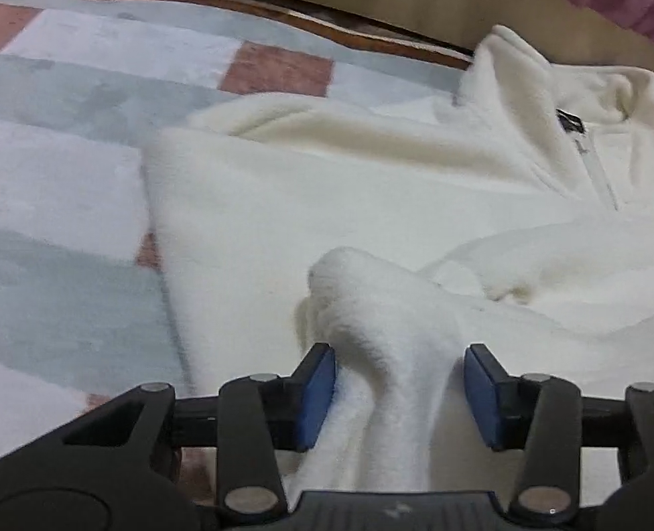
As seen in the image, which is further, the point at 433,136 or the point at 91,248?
the point at 433,136

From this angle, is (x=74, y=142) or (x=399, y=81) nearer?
(x=74, y=142)

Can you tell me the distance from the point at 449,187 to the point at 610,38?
245mm

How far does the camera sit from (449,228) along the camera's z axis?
0.24 meters

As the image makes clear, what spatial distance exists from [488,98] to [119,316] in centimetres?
25.1

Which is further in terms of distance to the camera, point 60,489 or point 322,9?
point 322,9

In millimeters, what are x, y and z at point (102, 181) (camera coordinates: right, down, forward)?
(-116, -42, 241)

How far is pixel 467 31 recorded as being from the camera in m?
0.38

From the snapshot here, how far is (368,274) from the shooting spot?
16.4 centimetres

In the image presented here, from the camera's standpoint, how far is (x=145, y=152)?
0.783 ft

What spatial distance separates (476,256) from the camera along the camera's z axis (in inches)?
8.65

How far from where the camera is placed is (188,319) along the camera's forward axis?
19.4cm

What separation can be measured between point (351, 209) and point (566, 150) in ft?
0.53

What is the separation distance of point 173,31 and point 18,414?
27.2 centimetres

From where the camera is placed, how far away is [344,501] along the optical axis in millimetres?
64

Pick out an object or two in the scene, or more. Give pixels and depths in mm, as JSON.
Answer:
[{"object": "cream-white fleece pullover", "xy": [389, 173], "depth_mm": 258}]

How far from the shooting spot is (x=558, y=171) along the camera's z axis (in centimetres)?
29.6

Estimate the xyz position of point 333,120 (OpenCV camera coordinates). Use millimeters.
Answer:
(2, -75, 259)
